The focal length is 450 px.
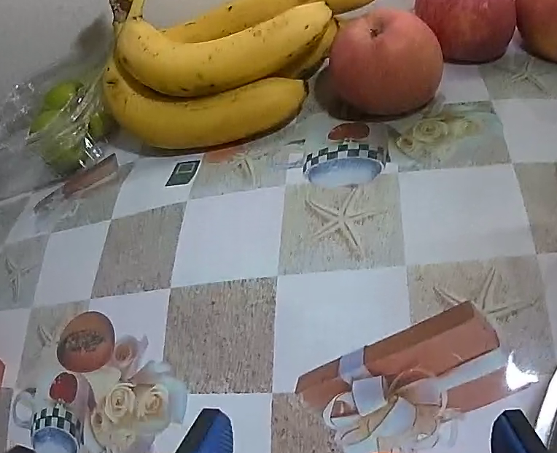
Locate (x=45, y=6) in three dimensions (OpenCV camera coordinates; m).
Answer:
(-0.251, -0.237, 0.384)

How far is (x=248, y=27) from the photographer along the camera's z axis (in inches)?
11.95

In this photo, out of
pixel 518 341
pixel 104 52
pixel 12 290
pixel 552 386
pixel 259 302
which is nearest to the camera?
pixel 552 386

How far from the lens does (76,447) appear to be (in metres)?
0.220

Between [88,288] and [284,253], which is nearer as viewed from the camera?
[284,253]

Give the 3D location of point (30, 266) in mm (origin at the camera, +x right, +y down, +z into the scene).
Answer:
(-200, 23, 320)

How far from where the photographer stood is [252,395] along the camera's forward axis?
0.203 m

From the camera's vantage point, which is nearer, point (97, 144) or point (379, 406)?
point (379, 406)

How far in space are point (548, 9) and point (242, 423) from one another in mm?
321

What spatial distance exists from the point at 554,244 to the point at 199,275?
0.192 meters

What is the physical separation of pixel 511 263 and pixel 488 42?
0.555 ft

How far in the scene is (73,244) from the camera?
312 mm

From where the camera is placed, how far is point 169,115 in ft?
1.011

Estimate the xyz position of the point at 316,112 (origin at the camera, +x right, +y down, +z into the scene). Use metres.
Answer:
(0.025, -0.080, 0.308)

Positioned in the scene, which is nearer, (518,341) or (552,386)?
(552,386)

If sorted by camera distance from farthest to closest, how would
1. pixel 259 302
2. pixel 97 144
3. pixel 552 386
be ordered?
pixel 97 144 → pixel 259 302 → pixel 552 386

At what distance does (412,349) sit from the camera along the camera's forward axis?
0.621 ft

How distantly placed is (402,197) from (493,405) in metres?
0.121

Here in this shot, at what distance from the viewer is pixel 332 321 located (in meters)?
0.210

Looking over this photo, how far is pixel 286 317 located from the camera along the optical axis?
0.219 m

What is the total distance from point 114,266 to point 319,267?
141 millimetres

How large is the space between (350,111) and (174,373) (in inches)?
7.88

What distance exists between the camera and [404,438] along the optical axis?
0.169m
